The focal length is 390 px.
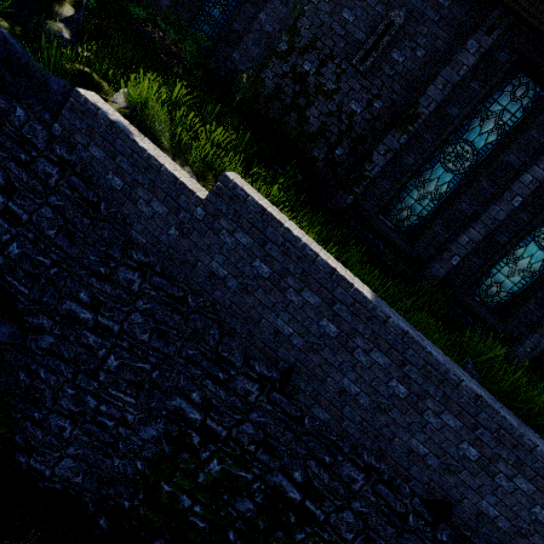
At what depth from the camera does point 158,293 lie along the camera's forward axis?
279 inches

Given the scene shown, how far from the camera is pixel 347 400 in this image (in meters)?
6.80

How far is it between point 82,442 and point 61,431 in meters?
0.46

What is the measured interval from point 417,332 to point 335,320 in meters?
1.42

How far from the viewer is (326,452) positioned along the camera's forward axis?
23.1ft

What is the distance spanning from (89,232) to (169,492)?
4974 millimetres

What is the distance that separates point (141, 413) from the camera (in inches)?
292

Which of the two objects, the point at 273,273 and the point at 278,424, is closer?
the point at 273,273

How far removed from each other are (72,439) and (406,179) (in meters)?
9.26

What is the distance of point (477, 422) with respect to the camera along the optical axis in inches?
249

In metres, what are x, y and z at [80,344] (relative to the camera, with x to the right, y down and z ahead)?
(-3.58, 1.34, 7.45)

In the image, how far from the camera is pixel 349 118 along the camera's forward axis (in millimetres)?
9820

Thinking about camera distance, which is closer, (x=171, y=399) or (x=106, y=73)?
(x=171, y=399)

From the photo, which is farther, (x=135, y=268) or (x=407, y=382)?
(x=135, y=268)

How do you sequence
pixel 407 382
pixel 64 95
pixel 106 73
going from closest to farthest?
pixel 407 382
pixel 64 95
pixel 106 73

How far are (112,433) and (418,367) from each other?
18.5ft

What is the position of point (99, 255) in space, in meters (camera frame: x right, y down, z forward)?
(-3.14, -0.33, 7.14)

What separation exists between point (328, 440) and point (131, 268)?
4667 mm

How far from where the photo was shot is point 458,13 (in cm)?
865

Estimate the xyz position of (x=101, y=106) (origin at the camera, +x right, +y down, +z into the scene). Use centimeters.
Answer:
(-302, -295, 671)

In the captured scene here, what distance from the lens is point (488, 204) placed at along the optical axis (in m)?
9.37

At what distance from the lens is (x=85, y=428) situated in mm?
7485

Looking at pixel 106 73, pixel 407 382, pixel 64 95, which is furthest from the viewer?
pixel 106 73
